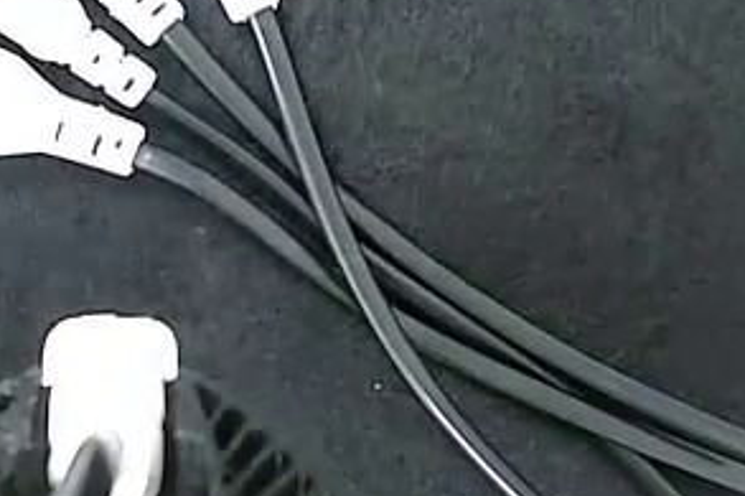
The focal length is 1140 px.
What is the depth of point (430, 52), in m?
0.20
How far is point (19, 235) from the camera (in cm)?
20.6
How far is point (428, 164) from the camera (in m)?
0.20
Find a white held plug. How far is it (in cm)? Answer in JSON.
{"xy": [110, 377], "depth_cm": 12.8}
